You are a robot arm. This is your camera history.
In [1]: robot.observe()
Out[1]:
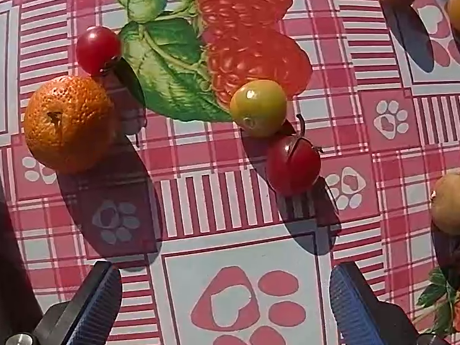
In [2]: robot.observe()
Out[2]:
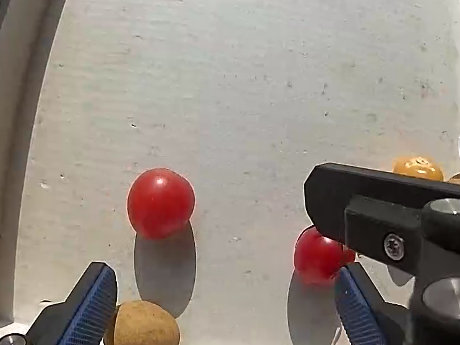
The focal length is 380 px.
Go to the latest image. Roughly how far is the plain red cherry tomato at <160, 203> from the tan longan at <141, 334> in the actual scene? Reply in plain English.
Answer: The vector from the plain red cherry tomato at <160, 203> to the tan longan at <141, 334> has a length of 4 cm.
